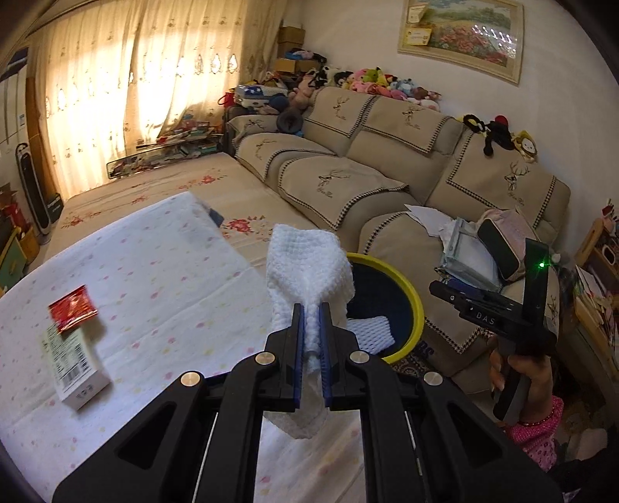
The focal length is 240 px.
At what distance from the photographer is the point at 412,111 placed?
1.262m

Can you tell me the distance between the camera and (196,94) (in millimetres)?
1974

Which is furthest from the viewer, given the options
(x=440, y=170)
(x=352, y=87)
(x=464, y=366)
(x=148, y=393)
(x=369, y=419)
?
(x=352, y=87)

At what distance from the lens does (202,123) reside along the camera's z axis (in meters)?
2.158

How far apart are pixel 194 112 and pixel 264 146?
1.325 m

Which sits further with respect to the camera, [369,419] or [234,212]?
[234,212]

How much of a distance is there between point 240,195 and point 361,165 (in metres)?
0.854

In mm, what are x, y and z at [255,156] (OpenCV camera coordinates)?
(-396, -753, 1675)

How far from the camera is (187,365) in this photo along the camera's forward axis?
21.7 cm

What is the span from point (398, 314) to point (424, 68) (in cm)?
184.3

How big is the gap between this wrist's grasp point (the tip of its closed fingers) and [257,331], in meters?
0.159

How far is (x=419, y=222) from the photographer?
977 millimetres

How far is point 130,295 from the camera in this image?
0.265 meters

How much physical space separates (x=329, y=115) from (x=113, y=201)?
1.919m

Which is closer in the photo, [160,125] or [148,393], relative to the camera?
[148,393]

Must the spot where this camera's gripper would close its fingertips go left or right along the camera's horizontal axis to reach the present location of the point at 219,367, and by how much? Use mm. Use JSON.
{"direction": "left", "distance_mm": 95}

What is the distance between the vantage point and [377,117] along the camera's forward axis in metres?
1.460

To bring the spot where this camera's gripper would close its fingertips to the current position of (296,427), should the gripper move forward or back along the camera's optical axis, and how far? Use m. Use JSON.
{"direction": "back", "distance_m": 0.030}

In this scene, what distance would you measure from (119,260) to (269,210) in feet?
3.906

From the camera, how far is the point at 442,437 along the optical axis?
0.039m

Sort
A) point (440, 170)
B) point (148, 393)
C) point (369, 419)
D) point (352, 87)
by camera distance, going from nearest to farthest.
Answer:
1. point (369, 419)
2. point (148, 393)
3. point (440, 170)
4. point (352, 87)

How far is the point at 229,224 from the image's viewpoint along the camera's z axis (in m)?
1.292

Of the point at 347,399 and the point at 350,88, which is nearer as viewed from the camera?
the point at 347,399

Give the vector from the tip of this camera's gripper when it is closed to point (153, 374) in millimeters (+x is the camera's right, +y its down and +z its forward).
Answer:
(-169, 97, 67)

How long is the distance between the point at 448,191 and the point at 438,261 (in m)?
0.608

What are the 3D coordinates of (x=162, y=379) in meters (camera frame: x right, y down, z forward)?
(-0.156, 0.135, 0.197)

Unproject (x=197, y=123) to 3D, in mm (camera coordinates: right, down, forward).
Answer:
(-1203, -1447, 2135)
